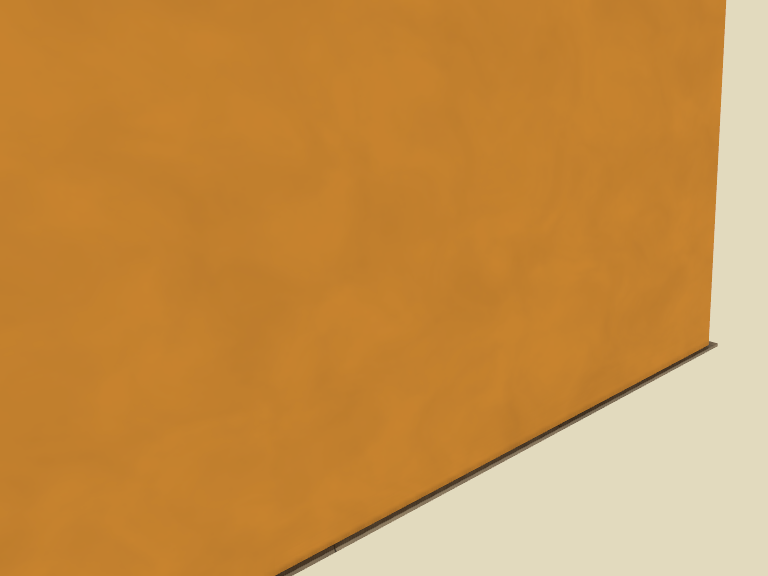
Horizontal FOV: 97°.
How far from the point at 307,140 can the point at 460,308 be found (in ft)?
2.769

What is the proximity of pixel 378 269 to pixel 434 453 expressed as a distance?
0.867 metres

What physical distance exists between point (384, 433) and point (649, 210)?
64.83 inches

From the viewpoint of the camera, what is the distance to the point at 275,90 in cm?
102.6

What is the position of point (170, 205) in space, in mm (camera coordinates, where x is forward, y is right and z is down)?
(989, -613, -237)

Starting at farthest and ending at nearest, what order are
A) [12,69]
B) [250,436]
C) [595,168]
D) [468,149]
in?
[595,168]
[468,149]
[250,436]
[12,69]

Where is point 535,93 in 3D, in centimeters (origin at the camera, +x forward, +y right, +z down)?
(133.7, 58.9, -75.6)

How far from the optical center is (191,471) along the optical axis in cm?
115.5

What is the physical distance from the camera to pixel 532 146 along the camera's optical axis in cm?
137.9

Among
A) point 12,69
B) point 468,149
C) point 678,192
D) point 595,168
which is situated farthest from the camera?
point 678,192

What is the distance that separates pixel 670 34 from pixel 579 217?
0.893 m

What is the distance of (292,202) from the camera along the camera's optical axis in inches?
43.42

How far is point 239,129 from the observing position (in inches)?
39.87

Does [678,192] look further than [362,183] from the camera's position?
Yes

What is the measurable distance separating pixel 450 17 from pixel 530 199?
71.8 centimetres

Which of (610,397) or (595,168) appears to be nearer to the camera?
(595,168)

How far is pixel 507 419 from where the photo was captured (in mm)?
1622

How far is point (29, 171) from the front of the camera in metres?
0.870

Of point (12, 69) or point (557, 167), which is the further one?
point (557, 167)

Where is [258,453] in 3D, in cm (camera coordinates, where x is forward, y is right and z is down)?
(122.5, -44.7, 58.9)

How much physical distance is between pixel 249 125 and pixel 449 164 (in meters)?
0.687

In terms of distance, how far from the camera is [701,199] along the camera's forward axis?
180.8 cm

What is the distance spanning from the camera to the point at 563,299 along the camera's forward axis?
1.600 m
